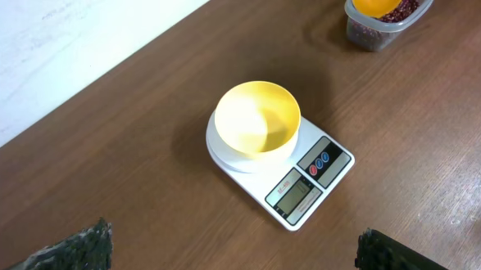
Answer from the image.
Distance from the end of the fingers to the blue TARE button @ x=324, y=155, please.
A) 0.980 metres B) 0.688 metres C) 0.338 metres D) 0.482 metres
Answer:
C
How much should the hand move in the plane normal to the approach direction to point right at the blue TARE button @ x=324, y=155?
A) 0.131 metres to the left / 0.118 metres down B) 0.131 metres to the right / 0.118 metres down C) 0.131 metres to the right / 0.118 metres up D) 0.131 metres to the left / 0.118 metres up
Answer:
B
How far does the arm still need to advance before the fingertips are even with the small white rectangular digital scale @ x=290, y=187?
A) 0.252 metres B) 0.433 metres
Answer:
A
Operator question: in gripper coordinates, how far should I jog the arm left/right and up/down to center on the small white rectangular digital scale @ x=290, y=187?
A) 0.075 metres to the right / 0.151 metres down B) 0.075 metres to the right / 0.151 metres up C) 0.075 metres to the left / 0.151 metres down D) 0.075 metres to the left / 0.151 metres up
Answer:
A
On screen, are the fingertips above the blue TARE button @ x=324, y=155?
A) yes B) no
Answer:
B
